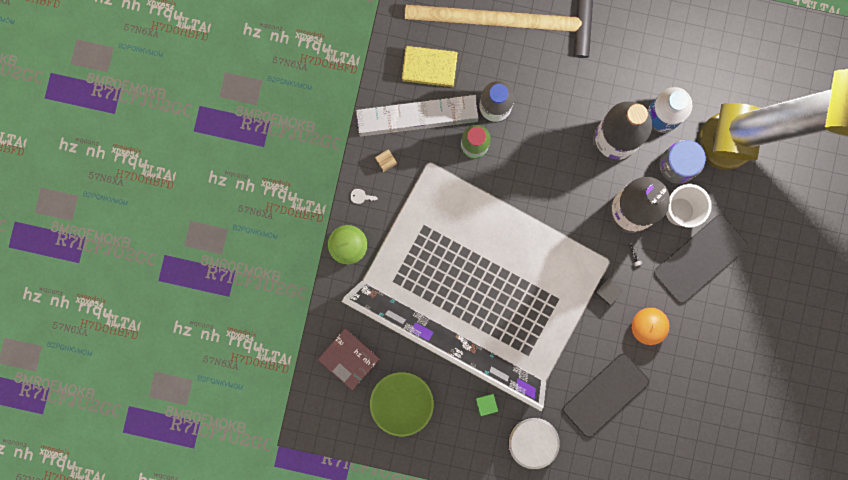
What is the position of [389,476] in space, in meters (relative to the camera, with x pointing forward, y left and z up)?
(3.492, 0.074, -0.510)

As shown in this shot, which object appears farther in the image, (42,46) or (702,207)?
(42,46)

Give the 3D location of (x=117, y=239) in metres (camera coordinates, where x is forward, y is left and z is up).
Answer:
(3.530, 0.668, 0.001)

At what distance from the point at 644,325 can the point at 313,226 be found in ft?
3.424

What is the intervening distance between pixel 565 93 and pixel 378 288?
1.524 ft

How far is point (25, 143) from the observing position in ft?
11.632

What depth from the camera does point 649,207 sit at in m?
2.533

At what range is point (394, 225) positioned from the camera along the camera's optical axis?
2.757 metres

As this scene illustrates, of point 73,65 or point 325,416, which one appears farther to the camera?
point 73,65

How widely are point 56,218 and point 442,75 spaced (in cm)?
116.3

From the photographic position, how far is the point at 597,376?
8.996 ft

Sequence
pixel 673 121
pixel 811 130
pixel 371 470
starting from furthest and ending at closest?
pixel 371 470 > pixel 673 121 > pixel 811 130

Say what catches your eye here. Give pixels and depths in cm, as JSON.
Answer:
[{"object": "bottle", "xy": [622, 131], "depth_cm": 255.4}, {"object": "sponge", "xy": [429, 66], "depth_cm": 275.7}]

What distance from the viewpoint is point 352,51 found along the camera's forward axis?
11.677 ft

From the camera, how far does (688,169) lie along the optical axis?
105.31 inches

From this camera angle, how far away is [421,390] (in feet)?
8.975

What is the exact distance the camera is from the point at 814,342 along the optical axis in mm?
2754

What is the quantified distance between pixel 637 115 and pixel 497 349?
0.501 m
